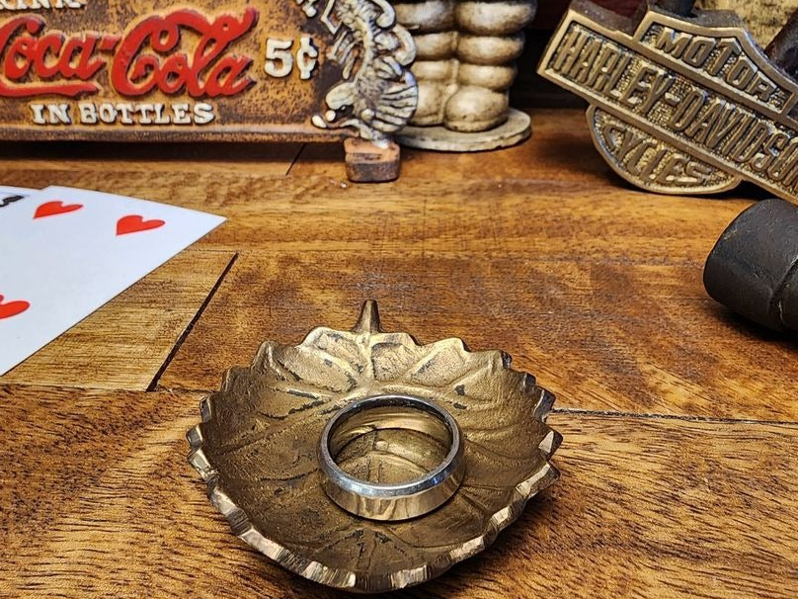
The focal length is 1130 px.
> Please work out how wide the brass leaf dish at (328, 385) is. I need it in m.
0.058 meters
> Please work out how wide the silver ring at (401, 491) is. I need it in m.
0.022 meters
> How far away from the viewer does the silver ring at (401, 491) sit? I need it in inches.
6.5 inches
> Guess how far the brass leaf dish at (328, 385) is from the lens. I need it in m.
0.189 meters
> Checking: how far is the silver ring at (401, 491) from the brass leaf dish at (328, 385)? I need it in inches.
1.2 inches
